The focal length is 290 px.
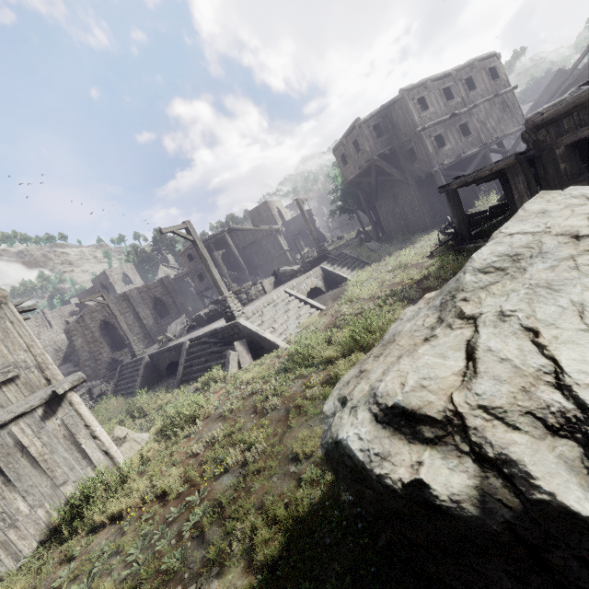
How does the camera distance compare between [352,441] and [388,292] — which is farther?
[388,292]

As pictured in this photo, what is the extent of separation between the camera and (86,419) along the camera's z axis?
7266 mm

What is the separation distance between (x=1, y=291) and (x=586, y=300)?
1008cm

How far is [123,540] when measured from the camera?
4824 millimetres

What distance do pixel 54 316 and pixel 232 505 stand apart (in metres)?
64.4

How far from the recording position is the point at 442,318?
110 inches

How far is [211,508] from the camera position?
15.2 feet

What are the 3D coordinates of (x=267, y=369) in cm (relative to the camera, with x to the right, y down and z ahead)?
(-90, 249, 976)

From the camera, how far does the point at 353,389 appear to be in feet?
8.16

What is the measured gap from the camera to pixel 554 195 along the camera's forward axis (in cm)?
406

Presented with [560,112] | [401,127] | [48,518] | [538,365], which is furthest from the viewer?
[401,127]

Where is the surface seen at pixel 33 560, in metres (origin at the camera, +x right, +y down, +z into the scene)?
(-4.80, 4.90, 5.42)

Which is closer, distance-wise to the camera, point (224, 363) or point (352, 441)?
point (352, 441)

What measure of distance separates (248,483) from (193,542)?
104 centimetres

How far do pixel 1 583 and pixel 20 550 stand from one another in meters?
0.47

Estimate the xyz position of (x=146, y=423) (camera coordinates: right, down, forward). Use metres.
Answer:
(-5.20, 4.55, 10.36)

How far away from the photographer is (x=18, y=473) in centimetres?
612

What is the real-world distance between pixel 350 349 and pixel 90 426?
6.81 metres

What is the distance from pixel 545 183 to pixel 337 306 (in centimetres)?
781

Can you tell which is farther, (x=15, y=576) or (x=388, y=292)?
(x=388, y=292)

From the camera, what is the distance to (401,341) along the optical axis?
2.82 metres

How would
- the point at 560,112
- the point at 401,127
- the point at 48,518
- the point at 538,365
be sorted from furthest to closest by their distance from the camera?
the point at 401,127 → the point at 560,112 → the point at 48,518 → the point at 538,365

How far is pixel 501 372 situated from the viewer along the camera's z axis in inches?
74.8
